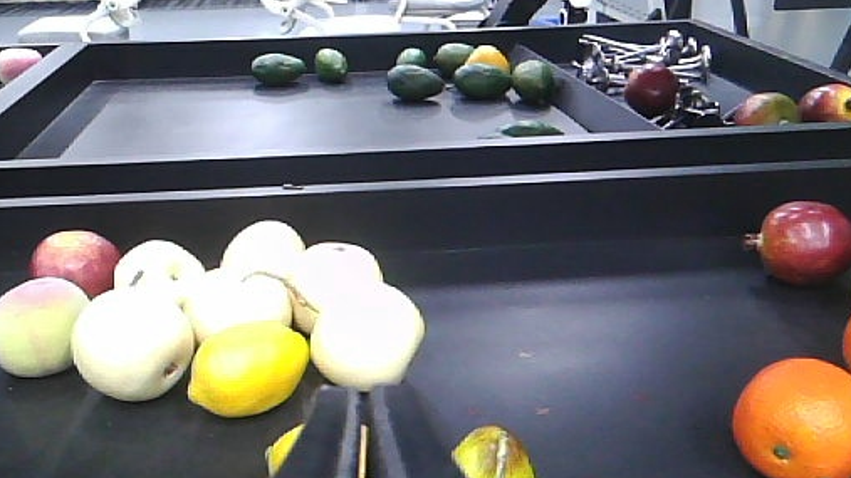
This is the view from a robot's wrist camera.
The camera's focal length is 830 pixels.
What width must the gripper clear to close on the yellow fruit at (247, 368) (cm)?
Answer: I'd put it at 8.0 centimetres.
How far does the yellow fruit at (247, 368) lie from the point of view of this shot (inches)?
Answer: Roughly 22.6 inches from the viewpoint.
